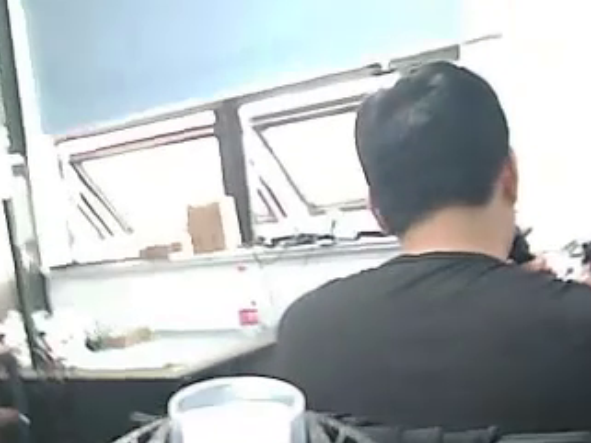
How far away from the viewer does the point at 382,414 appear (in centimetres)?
81.9

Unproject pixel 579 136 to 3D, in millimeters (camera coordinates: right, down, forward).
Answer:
(747, -221, 2239)

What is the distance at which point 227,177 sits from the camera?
2907mm

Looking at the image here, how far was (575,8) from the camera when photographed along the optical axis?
7.280 ft

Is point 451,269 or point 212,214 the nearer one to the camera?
point 451,269

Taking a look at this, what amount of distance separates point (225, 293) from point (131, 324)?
0.373m

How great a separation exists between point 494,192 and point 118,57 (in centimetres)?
241.0

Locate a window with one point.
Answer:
[172, 184]

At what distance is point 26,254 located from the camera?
328.5 centimetres

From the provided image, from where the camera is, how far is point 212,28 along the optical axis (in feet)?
9.281

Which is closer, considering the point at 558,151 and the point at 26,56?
the point at 558,151

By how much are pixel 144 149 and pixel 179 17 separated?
496 millimetres

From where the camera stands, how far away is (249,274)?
109.38 inches

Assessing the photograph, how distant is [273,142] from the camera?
2.795m

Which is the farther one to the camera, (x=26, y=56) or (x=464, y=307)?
(x=26, y=56)

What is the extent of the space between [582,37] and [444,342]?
5.373 feet

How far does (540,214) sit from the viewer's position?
7.581 feet

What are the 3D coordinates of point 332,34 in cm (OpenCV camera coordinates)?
(11.1, -56.6, 259.1)
